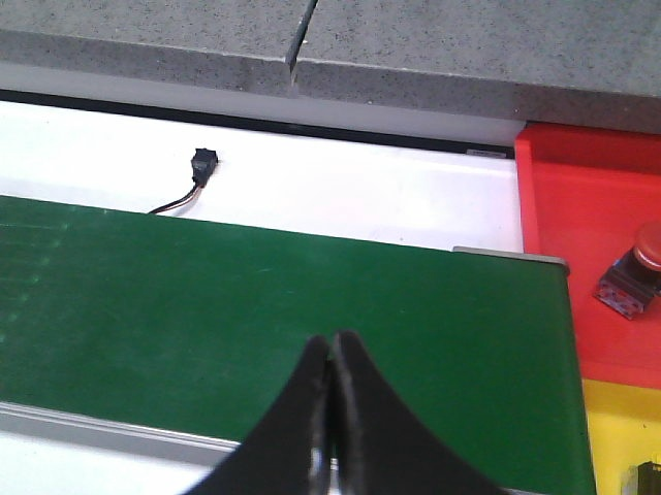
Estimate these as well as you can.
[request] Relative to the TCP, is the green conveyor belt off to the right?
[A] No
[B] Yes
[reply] A
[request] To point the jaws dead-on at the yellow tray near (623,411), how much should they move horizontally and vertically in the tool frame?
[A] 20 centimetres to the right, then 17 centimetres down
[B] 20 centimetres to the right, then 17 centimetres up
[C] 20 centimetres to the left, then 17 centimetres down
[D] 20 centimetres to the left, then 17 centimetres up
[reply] A
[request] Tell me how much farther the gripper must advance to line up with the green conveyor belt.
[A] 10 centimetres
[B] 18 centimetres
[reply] B
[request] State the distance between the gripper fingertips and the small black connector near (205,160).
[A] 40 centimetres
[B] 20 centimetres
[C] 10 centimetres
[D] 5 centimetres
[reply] A
